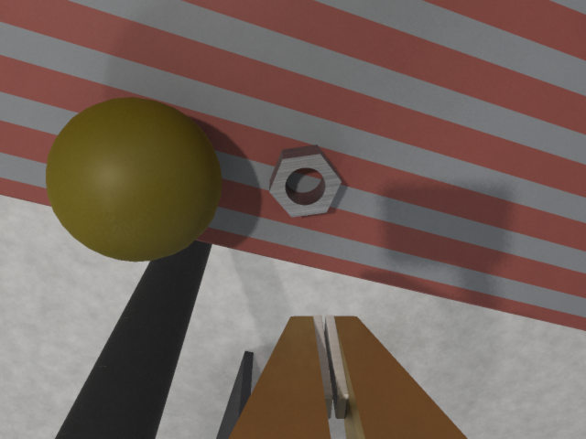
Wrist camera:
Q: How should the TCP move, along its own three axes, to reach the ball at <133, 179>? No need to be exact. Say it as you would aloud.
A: Left by five centimetres, up by two centimetres, forward by three centimetres.
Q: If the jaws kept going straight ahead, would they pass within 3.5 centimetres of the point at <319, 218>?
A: Yes.
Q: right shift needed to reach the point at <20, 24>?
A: No.
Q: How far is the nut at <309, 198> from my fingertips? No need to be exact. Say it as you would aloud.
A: Eight centimetres.
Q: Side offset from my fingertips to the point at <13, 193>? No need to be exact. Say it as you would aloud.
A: Left by thirteen centimetres.
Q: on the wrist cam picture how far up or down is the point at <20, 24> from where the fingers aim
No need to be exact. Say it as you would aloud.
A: Up by six centimetres.
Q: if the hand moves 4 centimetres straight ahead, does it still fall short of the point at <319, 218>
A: Yes.
